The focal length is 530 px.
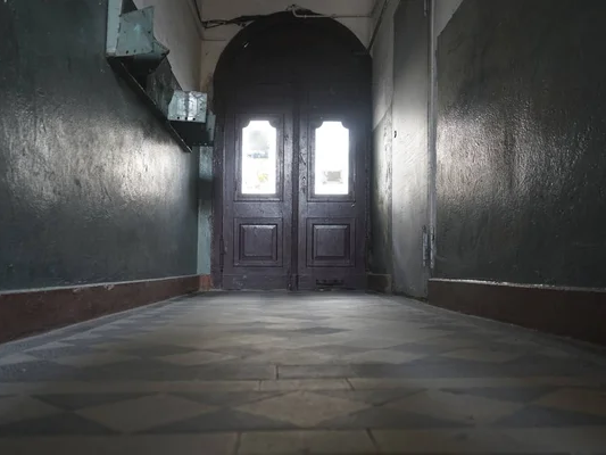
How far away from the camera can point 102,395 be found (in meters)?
1.19

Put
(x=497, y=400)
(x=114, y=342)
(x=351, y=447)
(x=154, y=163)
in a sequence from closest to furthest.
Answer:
(x=351, y=447) < (x=497, y=400) < (x=114, y=342) < (x=154, y=163)

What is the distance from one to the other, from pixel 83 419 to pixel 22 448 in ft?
0.52

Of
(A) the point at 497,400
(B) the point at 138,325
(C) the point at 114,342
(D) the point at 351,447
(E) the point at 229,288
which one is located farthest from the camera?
(E) the point at 229,288

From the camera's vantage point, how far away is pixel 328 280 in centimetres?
657

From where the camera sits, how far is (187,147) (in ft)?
17.5

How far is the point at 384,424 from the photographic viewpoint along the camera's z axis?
3.23ft

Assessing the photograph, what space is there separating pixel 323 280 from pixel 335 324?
13.0 ft

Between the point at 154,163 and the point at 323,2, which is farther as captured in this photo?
the point at 323,2

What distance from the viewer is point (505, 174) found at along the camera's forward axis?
2656 millimetres

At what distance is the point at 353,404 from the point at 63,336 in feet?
4.77

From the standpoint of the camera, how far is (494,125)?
9.19ft

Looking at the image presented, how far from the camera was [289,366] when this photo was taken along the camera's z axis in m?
1.51

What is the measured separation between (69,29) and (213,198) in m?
4.10

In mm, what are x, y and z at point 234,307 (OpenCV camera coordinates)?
(-465, 546, 3637)

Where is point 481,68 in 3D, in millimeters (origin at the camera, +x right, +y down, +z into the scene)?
(1006, -894, 3015)

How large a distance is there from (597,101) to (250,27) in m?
5.41

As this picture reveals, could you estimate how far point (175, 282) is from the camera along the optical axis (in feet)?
15.6

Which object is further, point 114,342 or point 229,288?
point 229,288

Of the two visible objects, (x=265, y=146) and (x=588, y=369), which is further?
(x=265, y=146)

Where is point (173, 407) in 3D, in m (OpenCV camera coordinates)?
(-0.26, 0.37, 1.09)

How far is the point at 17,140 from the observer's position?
6.55 ft

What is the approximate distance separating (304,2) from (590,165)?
212 inches
